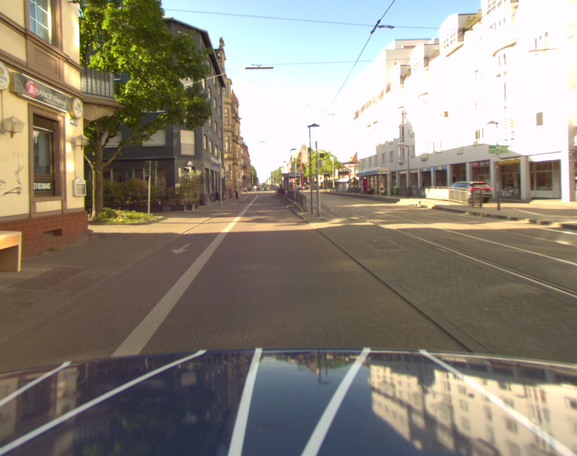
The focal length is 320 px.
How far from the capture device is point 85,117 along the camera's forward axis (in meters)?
8.62

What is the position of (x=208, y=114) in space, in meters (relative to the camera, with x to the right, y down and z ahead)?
(-4.37, -6.08, 16.19)

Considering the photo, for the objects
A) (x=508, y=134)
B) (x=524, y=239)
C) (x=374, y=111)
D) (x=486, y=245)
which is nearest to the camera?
(x=486, y=245)

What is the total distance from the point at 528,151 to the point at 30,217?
3108 cm

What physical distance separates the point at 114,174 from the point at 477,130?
35.0 metres

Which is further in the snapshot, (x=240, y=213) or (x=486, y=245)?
(x=240, y=213)

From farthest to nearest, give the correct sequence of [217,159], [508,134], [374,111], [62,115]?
[374,111] → [217,159] → [508,134] → [62,115]

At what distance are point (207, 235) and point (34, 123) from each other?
19.5 ft

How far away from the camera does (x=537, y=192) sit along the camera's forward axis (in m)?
29.2

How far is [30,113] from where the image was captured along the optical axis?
21.3ft

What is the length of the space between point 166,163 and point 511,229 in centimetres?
2237

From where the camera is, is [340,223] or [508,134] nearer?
[340,223]

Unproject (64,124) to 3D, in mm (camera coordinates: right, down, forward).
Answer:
(-6036, -2747, 7735)

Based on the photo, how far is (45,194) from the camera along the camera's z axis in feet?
24.9

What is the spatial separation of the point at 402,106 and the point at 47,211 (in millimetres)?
46507

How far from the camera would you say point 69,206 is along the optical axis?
818 cm

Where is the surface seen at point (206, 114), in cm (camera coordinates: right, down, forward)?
(-437, -594, 1578)

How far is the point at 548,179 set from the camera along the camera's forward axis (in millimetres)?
33328

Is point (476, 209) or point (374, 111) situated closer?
point (476, 209)

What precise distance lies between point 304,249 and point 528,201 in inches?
979

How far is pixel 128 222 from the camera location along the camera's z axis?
1361 centimetres

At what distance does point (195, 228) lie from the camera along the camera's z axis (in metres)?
13.5

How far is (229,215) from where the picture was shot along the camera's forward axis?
19.9 meters
